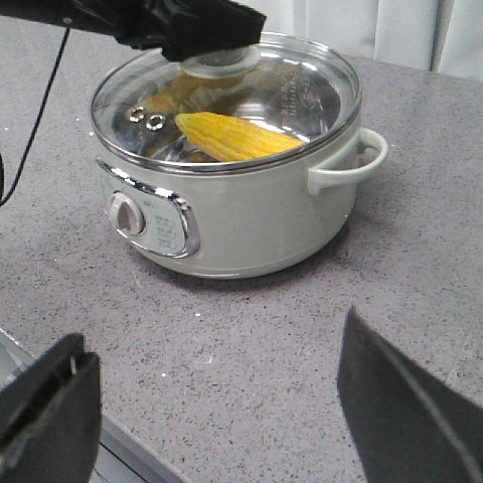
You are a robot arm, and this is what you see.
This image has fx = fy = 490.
Query: Give the lateral move that would center the gripper on the yellow corn seen at <234, 135>. Use m.
Result: right by 0.02 m
Query: how far forward along the gripper's axis is the yellow corn seen at <234, 135> relative to the finger tips
Use m.
Result: approximately 0.38 m
